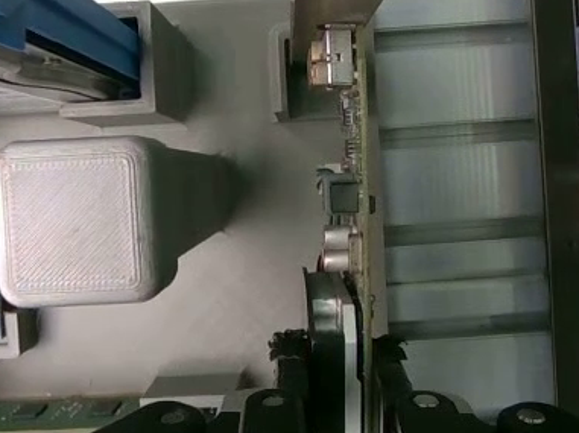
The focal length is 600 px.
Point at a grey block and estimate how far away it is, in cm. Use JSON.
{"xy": [75, 221], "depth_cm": 10.1}
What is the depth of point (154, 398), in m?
0.221
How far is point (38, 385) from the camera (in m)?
0.244
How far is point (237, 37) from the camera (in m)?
0.243
